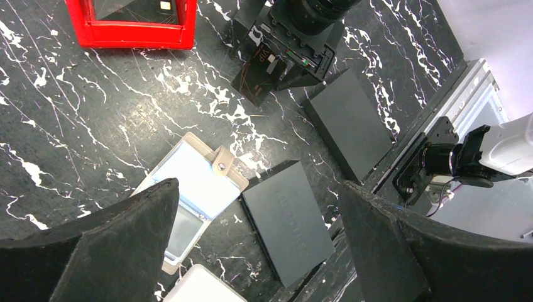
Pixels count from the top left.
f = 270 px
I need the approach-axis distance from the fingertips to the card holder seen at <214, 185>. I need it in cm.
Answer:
10.5 cm
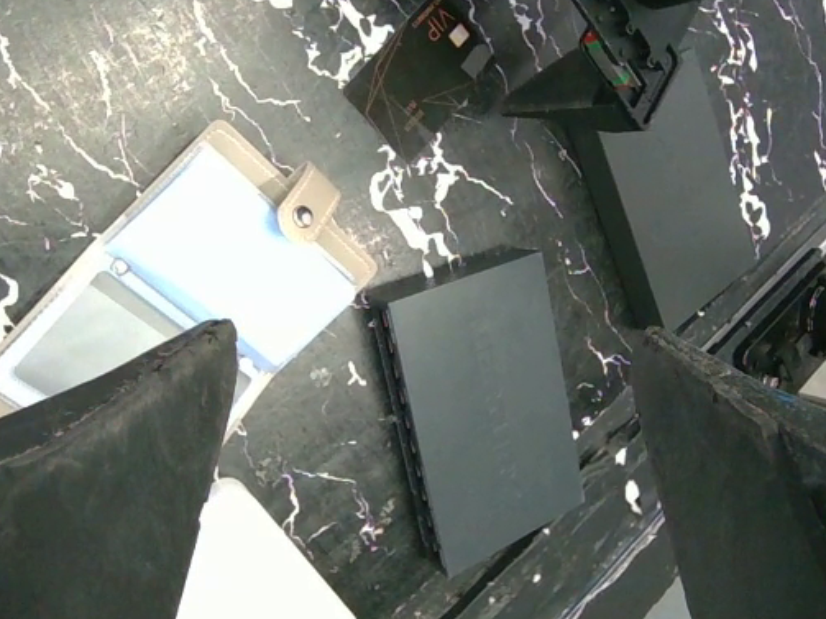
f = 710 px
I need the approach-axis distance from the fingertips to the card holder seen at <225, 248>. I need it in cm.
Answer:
11.9 cm
